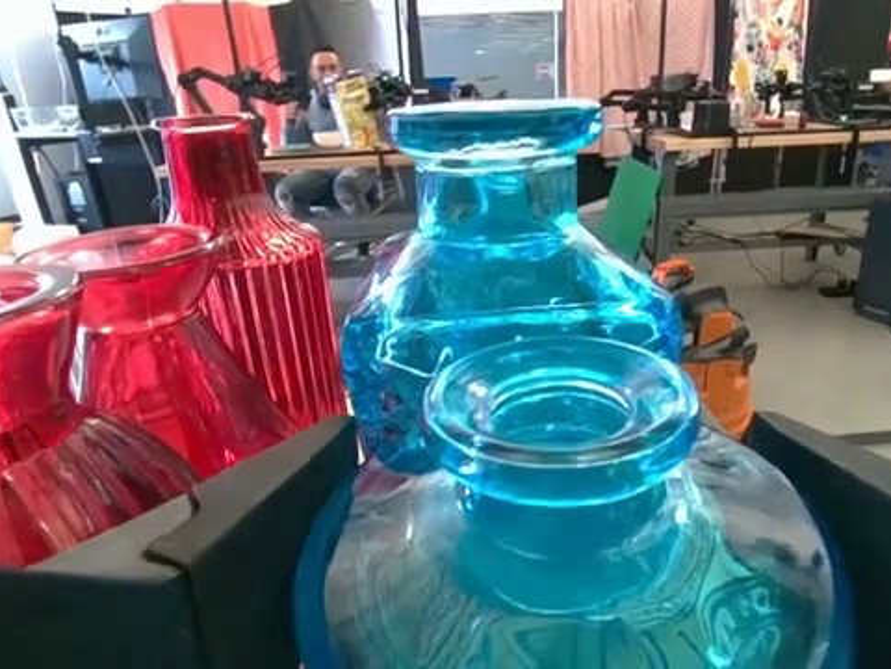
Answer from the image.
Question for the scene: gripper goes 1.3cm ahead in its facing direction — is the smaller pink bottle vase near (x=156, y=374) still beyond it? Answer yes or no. yes
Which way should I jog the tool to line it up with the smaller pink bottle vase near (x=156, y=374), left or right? left
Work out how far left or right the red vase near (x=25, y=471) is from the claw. 7.6cm left to line up with the red vase near (x=25, y=471).
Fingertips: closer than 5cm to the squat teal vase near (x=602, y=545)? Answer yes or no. yes
